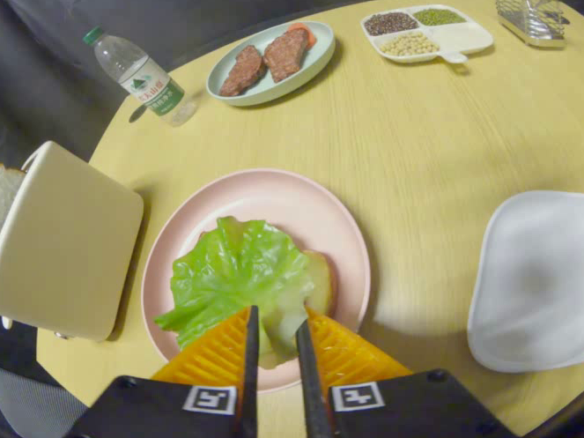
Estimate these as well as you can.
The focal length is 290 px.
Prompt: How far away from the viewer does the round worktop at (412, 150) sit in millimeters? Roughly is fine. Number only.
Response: 242

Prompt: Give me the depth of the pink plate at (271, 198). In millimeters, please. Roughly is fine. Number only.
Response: 266

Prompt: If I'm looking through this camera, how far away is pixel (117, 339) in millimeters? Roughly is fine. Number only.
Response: 284

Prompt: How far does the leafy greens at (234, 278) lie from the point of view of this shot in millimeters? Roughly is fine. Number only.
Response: 197

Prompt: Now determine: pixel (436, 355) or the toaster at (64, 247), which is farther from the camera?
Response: toaster at (64, 247)

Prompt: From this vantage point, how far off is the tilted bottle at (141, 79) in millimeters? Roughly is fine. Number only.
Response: 334

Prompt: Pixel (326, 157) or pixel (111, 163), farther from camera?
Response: pixel (111, 163)

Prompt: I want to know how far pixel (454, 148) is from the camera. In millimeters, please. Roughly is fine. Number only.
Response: 224

